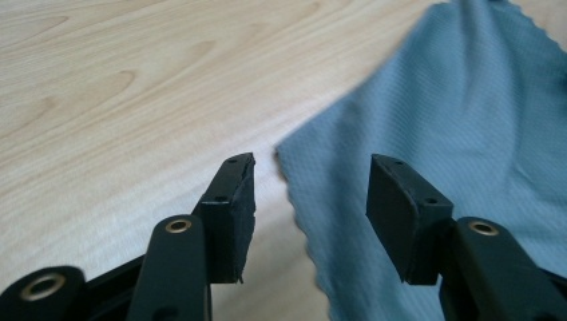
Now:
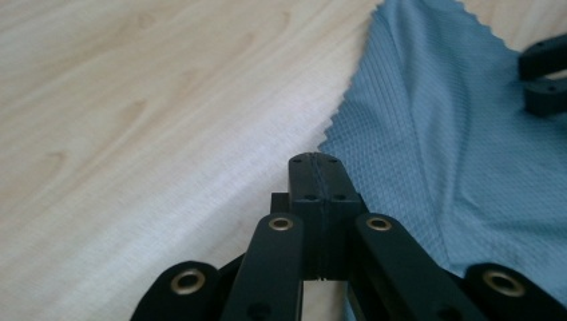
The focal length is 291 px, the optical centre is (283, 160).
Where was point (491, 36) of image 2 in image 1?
[546, 38]
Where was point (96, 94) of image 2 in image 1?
[172, 27]
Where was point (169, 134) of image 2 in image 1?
[238, 71]
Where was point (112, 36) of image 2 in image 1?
out of view
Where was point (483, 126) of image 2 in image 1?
[536, 112]
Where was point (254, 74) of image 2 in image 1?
[321, 34]
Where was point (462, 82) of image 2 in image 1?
[516, 72]
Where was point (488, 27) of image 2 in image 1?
[543, 30]
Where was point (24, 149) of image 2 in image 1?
[102, 62]
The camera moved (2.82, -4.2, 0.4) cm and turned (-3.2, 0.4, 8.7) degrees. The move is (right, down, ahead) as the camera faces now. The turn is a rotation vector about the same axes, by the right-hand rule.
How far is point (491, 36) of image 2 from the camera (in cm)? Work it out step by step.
Same point in image 1: (546, 38)
Lens distortion: small
Corrected for the turn = (546, 38) rotated by (3.2, -0.4, -8.7) degrees = (527, -20)
Parallax in y = -20 - 36 = -56 px
Pixels from centre = -20 - 160 = -180 px
Depth = (focal length · move down - pixels from centre · move ahead) / parallax = (291 · (-4.2) - (-180) · 0.4) / (-56) = (-1222.2 - (-72)) / (-56) = -1150.2 / (-56) = 20.5 cm
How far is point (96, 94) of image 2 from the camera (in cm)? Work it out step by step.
Same point in image 1: (172, 27)
Lens distortion: small
Corrected for the turn = (172, 27) rotated by (3.2, -0.4, -8.7) degrees = (146, 26)
Parallax in y = 26 - 94 = -68 px
Pixels from centre = 26 - 160 = -134 px
Depth = (focal length · move down - pixels from centre · move ahead) / parallax = (291 · (-4.2) - (-134) · 0.4) / (-68) = (-1222.2 - (-53.6)) / (-68) = -1168.6 / (-68) = 17.2 cm
